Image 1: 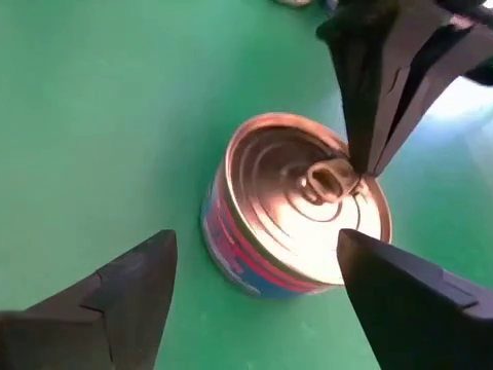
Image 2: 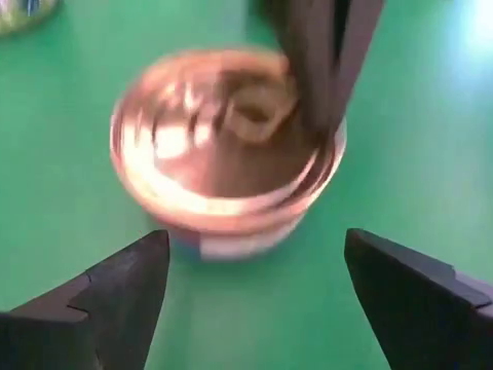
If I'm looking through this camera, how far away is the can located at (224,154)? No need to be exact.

I'd estimate 12 cm.

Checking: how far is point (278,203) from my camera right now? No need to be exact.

Around 11 cm.

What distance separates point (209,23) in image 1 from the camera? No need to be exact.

26 cm.

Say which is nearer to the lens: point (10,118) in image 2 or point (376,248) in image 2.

The nearer one is point (376,248) in image 2.

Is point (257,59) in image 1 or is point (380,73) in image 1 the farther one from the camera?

Point (257,59) in image 1 is further.

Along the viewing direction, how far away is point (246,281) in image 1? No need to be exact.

15 cm, roughly.

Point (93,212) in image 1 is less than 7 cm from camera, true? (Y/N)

N

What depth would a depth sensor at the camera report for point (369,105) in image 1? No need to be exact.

The camera is 16 cm from point (369,105) in image 1.

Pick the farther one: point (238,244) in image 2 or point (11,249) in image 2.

Point (11,249) in image 2 is the more distant one.

